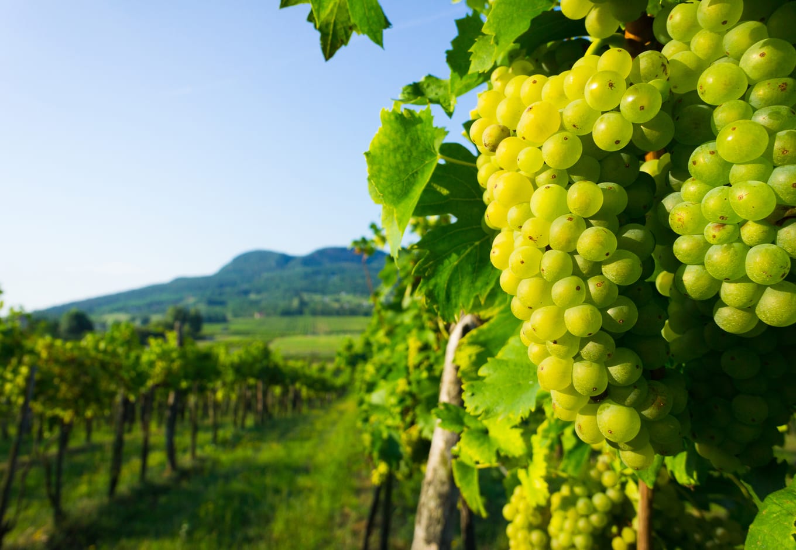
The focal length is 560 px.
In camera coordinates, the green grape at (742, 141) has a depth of 17 centimeters.
